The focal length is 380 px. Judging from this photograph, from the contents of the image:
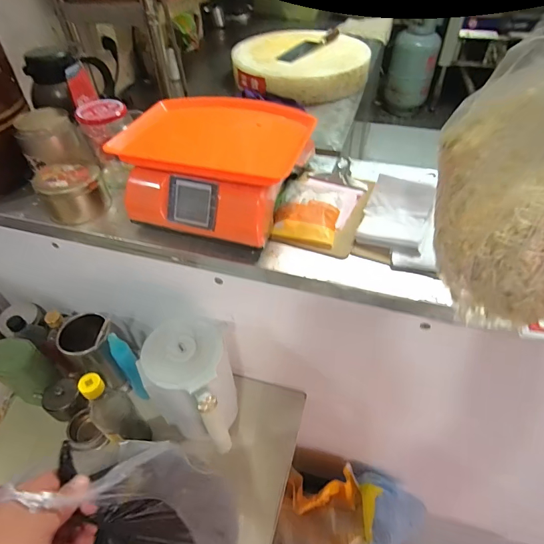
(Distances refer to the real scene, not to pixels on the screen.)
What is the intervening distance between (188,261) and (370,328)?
0.984 feet

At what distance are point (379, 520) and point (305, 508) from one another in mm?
195

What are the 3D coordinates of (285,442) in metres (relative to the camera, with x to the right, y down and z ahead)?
(0.025, 0.325, 0.718)

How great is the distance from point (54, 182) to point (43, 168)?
70 millimetres

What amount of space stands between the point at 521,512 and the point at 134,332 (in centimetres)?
113.9

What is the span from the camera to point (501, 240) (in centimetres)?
30.2

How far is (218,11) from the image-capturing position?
5.715 feet

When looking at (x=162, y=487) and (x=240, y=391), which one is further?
(x=240, y=391)

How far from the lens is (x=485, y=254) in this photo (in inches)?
12.33

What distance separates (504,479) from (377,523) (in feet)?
1.36

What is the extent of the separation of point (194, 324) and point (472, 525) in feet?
3.64

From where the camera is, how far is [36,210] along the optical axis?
656 mm

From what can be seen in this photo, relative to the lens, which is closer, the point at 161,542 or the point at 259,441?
the point at 161,542

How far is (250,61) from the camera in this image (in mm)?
1190

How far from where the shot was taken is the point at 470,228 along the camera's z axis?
31.6cm

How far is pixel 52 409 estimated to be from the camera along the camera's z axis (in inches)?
28.58

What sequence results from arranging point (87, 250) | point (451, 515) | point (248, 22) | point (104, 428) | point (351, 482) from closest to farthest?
point (104, 428) < point (87, 250) < point (351, 482) < point (451, 515) < point (248, 22)

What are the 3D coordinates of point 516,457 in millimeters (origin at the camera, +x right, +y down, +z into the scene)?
(673, 511, 1038)

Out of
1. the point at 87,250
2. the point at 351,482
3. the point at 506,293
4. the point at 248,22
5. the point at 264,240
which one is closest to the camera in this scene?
the point at 506,293

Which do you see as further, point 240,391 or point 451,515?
point 451,515

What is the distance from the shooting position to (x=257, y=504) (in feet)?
2.08

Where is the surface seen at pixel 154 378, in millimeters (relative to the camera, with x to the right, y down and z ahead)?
(-170, 154, 543)

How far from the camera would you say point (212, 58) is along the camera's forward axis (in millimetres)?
1852
